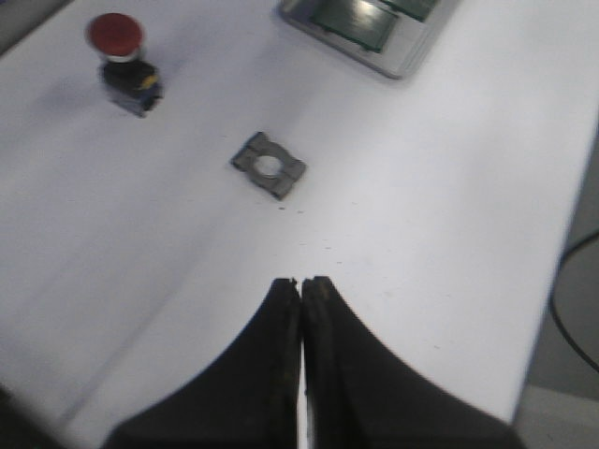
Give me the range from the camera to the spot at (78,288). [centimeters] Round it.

About 32 cm.

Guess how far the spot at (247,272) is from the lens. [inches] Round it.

About 13 in.

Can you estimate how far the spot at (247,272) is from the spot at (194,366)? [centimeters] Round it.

About 7 cm.

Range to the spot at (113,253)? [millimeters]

About 335 mm.

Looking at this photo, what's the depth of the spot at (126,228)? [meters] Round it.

About 0.34 m.

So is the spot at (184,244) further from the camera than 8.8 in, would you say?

Yes.

